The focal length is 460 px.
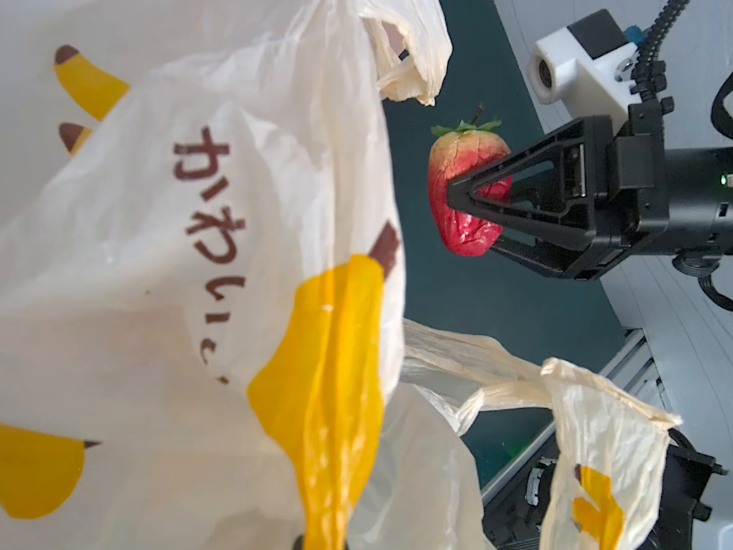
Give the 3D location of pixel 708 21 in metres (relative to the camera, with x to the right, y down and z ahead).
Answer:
(0.342, -0.237, 0.522)

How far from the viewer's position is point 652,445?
17.9cm

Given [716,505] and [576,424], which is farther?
[716,505]

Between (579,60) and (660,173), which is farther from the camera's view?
(579,60)

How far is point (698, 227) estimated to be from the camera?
0.881 ft

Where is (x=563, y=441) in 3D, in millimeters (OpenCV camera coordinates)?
(78, 63, 187)

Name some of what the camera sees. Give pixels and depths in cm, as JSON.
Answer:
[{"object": "strawberry", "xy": [456, 156], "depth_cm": 30.0}]

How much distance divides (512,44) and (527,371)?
547 millimetres

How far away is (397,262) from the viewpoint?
3.44 inches

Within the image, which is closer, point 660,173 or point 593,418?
point 593,418

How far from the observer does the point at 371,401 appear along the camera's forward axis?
0.083 meters

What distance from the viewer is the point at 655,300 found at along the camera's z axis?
0.641 meters

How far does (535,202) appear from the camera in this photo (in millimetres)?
297

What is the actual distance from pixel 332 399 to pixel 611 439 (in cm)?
14.7

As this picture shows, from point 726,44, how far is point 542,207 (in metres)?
0.386

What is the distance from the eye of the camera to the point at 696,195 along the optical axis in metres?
0.265

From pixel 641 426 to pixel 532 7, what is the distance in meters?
0.585

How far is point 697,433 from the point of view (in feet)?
2.167
